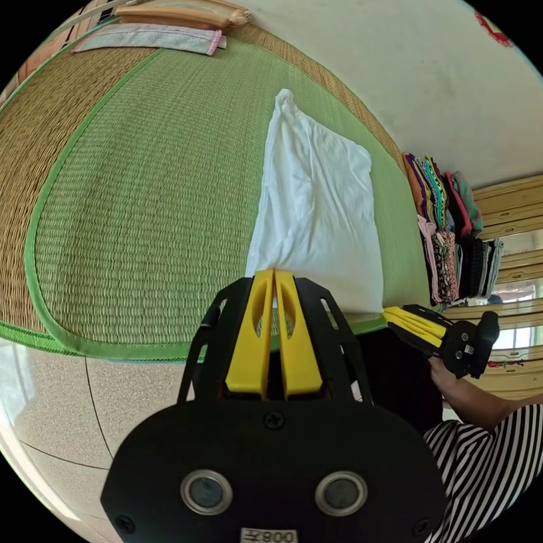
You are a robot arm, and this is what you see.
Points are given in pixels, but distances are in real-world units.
The Euclidean distance from pixel (296, 375) to pixel (289, 209) measures 23 cm.
The depth of pixel (188, 199) is 19 cm.
A string stretched from pixel (131, 280) to pixel (317, 164) would measure 36 cm.
In camera coordinates, pixel (148, 233) has a depth of 16 cm.
The estimated depth of pixel (326, 160) from the camera is 35 cm.
Pixel (296, 375) sits 6 cm from the camera.
Taking depth into account, pixel (148, 233) and pixel (188, 199) are 6 cm apart.
